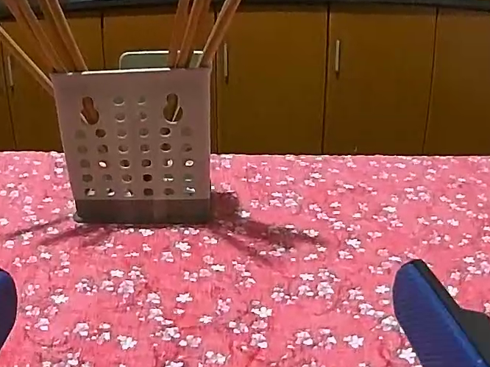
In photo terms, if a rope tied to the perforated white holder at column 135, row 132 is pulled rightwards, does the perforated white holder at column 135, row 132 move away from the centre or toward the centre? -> Toward the centre
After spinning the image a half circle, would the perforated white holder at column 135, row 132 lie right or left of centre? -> Right
